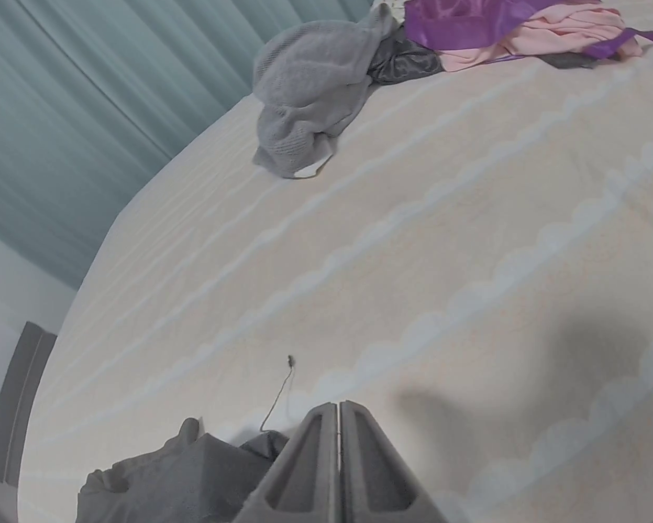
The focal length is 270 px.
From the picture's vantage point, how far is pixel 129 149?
1.285m

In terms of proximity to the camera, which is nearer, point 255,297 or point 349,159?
point 255,297

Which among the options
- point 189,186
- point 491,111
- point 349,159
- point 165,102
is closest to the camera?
point 491,111

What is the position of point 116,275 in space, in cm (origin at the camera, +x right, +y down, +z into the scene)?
(-47.6, 2.9, 52.4)

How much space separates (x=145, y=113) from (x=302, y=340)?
1.623 metres

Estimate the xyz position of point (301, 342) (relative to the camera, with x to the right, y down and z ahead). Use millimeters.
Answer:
(-15, 50, 164)

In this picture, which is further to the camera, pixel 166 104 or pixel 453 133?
pixel 166 104

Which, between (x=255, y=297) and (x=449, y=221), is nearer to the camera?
(x=449, y=221)

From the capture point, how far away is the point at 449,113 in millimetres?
219

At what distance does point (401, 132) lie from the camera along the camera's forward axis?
0.239 meters

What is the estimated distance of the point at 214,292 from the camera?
249mm

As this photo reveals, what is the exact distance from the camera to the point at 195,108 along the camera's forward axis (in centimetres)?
123.5

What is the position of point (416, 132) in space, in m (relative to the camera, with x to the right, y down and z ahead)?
(0.081, -0.117, 0.226)

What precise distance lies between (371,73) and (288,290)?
1.041 ft

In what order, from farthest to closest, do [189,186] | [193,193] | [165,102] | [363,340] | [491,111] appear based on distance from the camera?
[165,102]
[189,186]
[193,193]
[491,111]
[363,340]

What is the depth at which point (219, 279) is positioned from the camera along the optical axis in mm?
259

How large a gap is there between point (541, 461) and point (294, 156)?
0.288 metres

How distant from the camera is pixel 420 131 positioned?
0.225m

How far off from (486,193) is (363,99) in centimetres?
24.2

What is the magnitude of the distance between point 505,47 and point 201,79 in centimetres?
140.9

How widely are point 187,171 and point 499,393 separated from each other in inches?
31.30

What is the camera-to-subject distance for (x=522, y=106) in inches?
6.90

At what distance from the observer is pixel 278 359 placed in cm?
16.7
